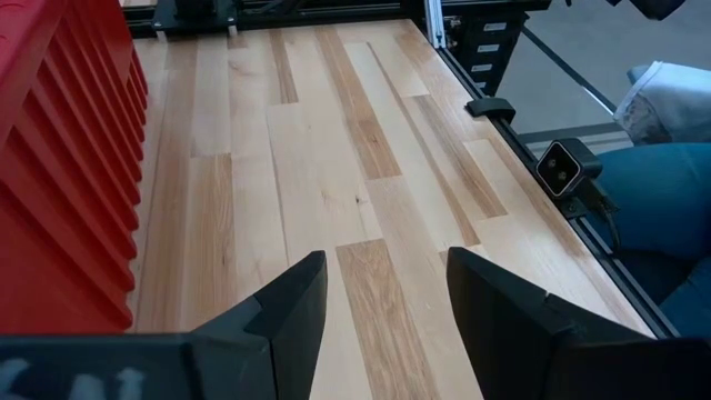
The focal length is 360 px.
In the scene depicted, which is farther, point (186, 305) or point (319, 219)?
point (319, 219)

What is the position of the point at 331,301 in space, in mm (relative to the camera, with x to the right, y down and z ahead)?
(-22, 82, 301)

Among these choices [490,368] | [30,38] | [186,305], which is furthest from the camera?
[186,305]

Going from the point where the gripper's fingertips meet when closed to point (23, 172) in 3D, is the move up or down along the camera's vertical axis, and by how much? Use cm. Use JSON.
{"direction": "up", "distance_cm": 3.3}

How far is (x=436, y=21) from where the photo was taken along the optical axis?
0.595 m

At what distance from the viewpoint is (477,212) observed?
36.9cm

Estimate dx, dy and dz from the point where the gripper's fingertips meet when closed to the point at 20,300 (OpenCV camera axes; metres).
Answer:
(-0.143, 0.019, 0.031)

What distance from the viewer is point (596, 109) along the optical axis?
2070mm

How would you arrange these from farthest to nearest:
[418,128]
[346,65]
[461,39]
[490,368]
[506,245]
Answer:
[461,39] → [346,65] → [418,128] → [506,245] → [490,368]

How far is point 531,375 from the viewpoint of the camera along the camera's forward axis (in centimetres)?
6.5

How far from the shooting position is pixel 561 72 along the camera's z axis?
91.17 inches

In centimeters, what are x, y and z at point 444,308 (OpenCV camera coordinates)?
(7.3, 8.8, 30.2)

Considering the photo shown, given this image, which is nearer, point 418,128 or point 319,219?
point 319,219

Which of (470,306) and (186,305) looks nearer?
(470,306)

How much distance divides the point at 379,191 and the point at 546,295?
0.310 metres

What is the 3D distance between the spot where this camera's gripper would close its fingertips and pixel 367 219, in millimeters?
248

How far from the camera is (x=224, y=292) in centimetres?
30.2

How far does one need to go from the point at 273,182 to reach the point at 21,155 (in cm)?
23.2

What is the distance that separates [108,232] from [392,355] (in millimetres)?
224

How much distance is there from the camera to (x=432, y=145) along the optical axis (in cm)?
43.3

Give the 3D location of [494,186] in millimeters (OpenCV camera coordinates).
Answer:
(150, -19, 395)

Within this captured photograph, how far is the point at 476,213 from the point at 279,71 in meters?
0.346

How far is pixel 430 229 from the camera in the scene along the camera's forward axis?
353 millimetres

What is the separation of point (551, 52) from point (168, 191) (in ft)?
9.107

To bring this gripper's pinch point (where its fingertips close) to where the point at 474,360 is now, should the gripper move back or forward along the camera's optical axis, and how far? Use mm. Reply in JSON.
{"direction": "back", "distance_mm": 21}

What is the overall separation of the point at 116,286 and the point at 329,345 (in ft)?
0.512

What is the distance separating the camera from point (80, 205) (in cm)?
20.5
